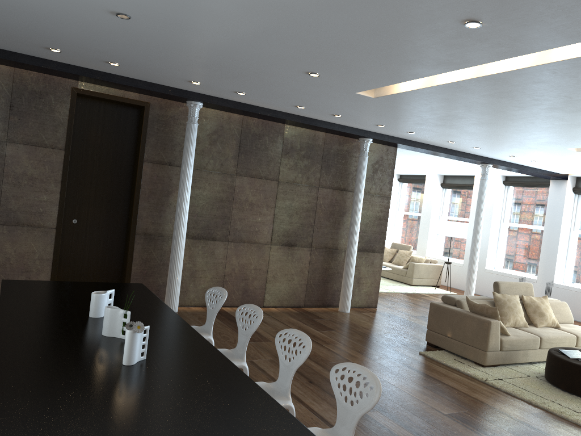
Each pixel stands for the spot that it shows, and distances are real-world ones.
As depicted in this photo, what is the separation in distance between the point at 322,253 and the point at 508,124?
350 cm

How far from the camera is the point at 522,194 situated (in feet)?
39.6

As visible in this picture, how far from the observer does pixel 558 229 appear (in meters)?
10.8

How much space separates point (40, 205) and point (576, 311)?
1008 centimetres

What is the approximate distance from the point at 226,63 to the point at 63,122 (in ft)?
8.51

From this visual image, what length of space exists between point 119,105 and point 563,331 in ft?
22.6

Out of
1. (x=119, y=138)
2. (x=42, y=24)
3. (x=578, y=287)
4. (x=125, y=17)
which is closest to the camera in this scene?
(x=125, y=17)

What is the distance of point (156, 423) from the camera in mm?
2038

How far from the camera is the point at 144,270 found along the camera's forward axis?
699 cm

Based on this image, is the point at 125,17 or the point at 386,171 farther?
the point at 386,171

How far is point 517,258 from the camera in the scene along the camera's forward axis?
12006 millimetres

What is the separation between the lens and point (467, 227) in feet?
39.4

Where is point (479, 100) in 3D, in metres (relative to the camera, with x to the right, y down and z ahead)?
(1.98, -1.24, 5.28)

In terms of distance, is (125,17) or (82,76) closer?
(125,17)

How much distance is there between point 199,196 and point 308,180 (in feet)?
6.05

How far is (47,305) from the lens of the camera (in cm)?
367

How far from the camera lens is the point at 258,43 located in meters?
4.28

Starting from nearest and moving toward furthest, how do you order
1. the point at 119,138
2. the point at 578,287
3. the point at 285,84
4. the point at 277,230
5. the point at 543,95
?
the point at 543,95 → the point at 285,84 → the point at 119,138 → the point at 277,230 → the point at 578,287

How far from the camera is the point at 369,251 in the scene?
8858 millimetres

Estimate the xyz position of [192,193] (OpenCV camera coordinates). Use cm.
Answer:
(-141, -35, 723)

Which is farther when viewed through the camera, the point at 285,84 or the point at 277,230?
the point at 277,230

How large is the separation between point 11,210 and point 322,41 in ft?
14.6

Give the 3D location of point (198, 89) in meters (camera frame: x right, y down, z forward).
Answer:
(-1.19, -1.66, 6.52)
